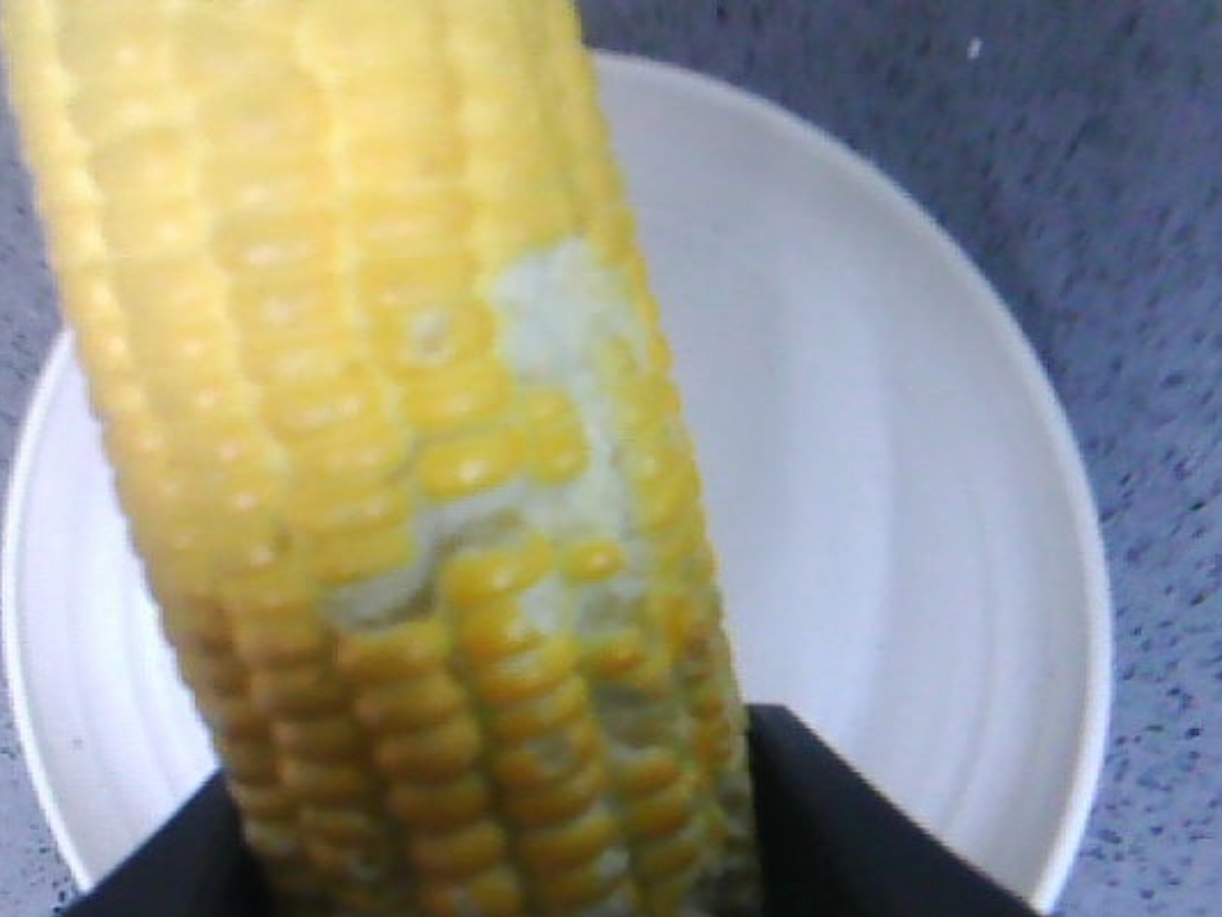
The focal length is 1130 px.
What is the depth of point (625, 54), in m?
0.204
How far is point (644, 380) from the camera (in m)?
0.084
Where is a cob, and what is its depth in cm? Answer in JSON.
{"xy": [347, 263], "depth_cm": 7.3}
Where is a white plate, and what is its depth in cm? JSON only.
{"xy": [899, 499], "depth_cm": 18.7}
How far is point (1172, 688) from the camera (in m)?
0.184
